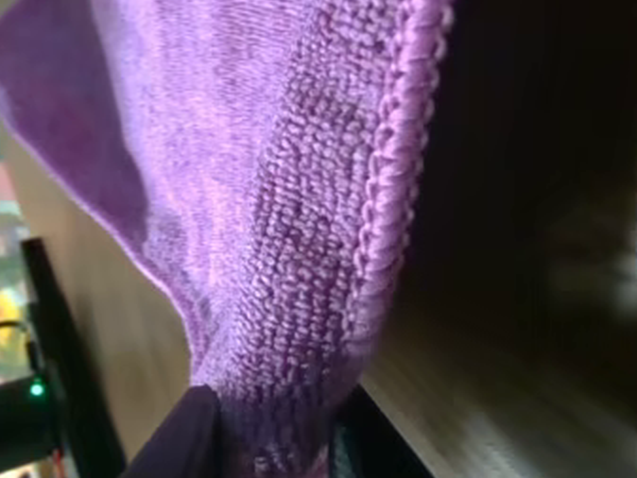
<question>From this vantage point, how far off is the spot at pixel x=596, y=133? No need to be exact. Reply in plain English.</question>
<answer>From the look of it, the spot at pixel x=596, y=133 is 3 inches from the camera.</answer>
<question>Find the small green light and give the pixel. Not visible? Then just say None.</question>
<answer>x=34, y=392</answer>
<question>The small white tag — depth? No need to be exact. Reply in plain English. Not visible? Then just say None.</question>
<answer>None</answer>
